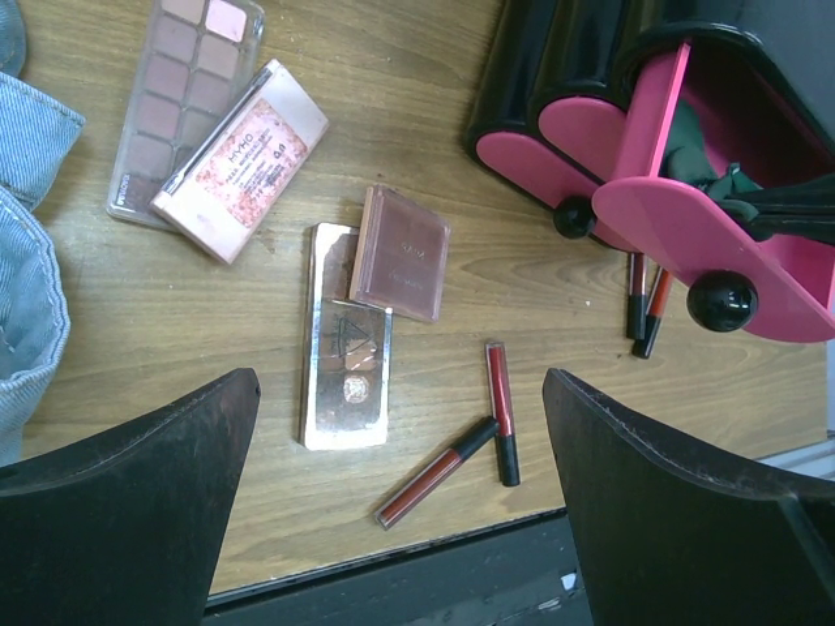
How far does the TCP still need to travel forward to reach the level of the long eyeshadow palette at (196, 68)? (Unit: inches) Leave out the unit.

7.3

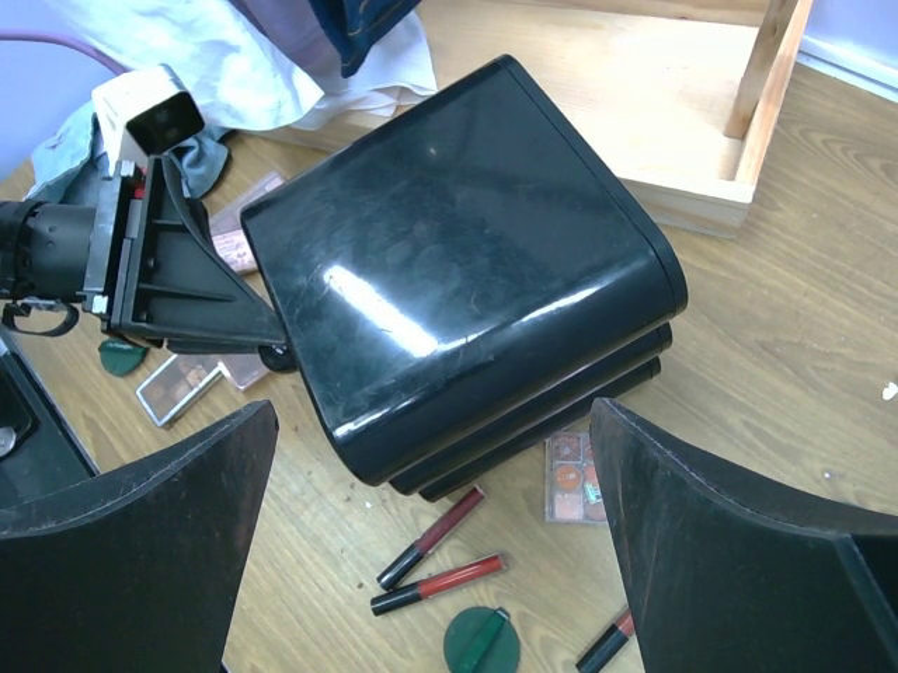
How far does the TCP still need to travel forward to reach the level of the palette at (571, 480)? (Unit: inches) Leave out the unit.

3.9

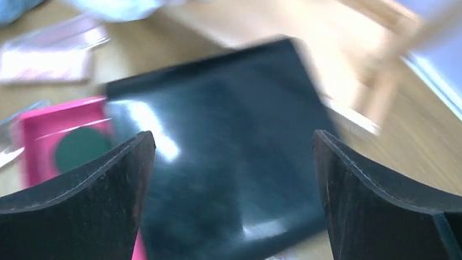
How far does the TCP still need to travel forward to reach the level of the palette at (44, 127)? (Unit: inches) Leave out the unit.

3.3

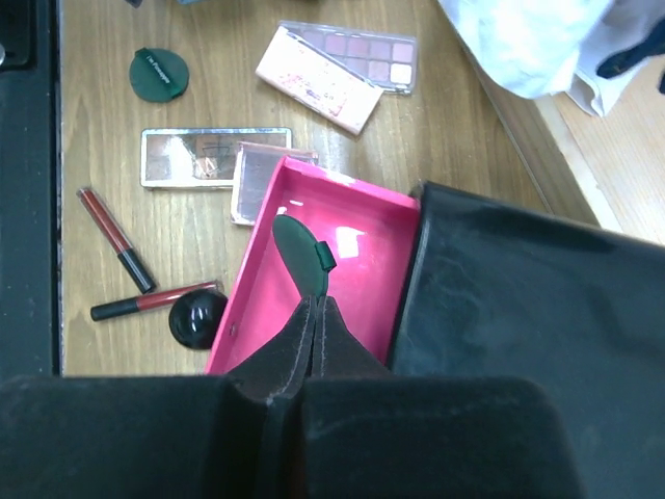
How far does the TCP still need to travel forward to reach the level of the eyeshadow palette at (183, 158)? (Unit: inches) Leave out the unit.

8.2

